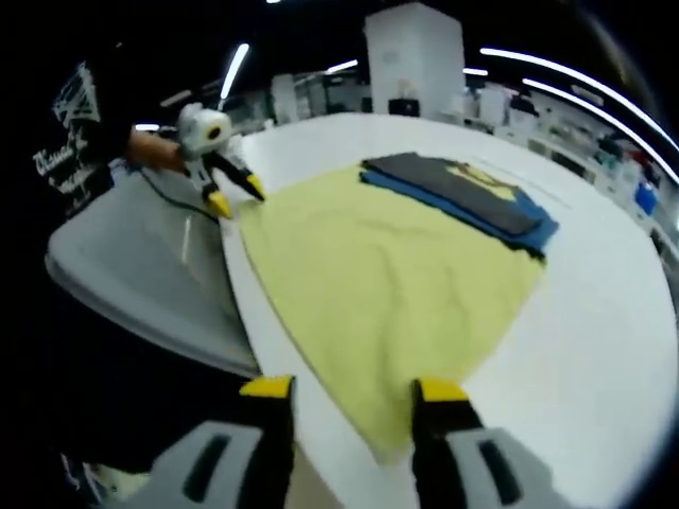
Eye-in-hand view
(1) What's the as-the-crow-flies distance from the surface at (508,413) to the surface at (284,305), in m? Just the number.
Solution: 0.187
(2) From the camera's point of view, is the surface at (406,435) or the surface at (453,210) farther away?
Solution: surface at (453,210)
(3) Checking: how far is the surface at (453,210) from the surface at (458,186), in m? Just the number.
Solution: 0.080
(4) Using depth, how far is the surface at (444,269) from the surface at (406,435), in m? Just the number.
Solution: 0.137
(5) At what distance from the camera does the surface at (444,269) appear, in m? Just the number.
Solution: 0.184
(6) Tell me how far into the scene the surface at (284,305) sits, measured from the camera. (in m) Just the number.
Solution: 0.179
